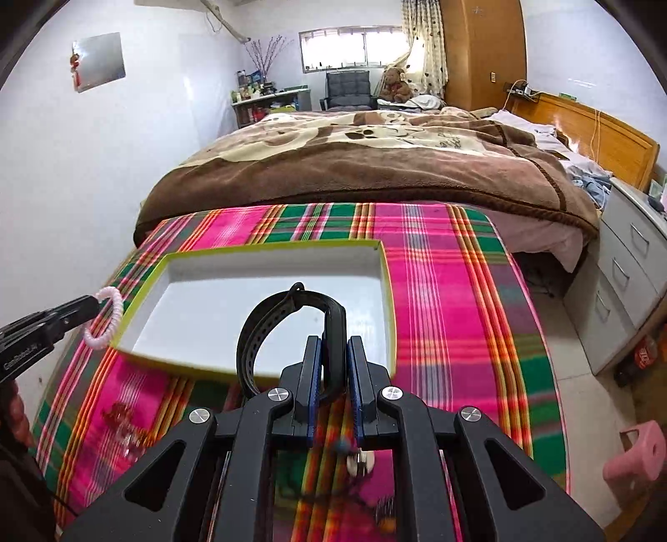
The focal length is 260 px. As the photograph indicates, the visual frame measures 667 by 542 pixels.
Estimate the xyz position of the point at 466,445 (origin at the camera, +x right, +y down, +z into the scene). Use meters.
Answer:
(0.035, 0.043, 0.049)

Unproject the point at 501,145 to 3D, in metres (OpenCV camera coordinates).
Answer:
(0.798, -0.630, 0.882)

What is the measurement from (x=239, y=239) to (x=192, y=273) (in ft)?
0.283

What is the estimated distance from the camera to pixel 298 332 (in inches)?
8.92

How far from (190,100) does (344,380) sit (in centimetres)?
237.3

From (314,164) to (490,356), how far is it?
2.296 ft

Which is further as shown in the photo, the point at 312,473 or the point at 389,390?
the point at 312,473

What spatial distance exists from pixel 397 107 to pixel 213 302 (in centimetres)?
250.0

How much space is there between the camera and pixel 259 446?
2.03 inches

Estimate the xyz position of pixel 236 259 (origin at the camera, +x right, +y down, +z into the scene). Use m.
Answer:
(-0.112, -0.024, 0.290)

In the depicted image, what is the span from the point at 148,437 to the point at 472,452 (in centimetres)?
24.5

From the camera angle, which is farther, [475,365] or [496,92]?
[496,92]

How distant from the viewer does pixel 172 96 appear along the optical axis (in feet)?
4.237

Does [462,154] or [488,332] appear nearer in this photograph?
[488,332]

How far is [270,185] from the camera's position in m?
0.690

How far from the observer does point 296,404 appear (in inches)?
2.83

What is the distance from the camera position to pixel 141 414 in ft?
0.550

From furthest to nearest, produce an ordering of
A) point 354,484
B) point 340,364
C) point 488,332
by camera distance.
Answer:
point 488,332 > point 354,484 > point 340,364

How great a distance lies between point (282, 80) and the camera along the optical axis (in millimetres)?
2185

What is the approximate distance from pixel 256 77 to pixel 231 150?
2219 millimetres

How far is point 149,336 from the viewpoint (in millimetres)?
235

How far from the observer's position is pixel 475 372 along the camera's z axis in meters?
0.177

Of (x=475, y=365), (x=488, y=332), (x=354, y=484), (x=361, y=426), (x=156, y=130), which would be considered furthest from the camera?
(x=156, y=130)
